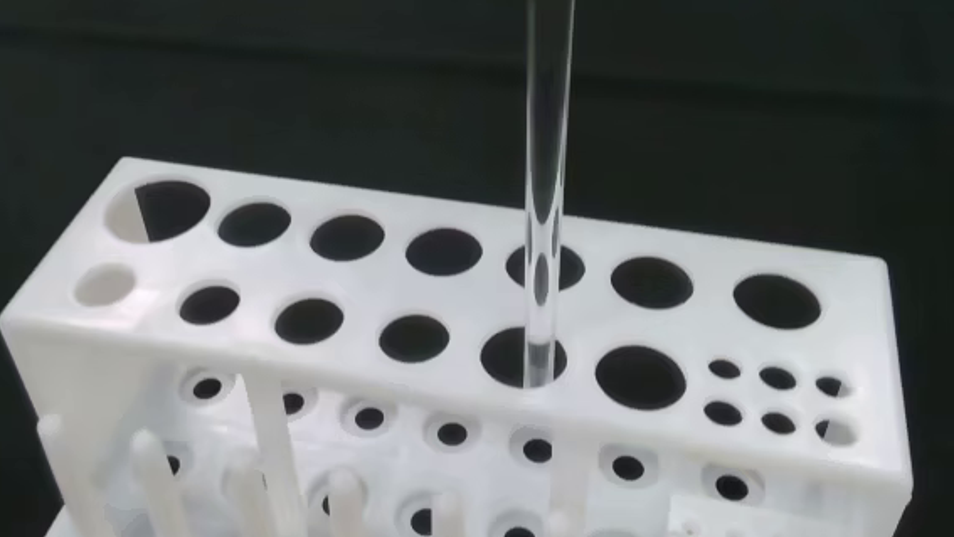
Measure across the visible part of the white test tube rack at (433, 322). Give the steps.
Physical span ≈ 22.8 cm
Edge pixels: (12, 354), (895, 354)
Apparent span = 895 − 12 = 883 px
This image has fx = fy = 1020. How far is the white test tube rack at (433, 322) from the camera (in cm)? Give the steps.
Depth = focal length × physical span ÷ apparent span = 1020 × 22.8 ÷ 883 = 26.3 cm
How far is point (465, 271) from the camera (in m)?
0.29
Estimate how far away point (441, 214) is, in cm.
29.8
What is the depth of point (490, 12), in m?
0.56
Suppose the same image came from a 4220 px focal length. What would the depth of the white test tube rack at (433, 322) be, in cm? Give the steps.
Depth = focal length × physical span ÷ apparent span = 4220 × 22.8 ÷ 883 = 109.0 cm
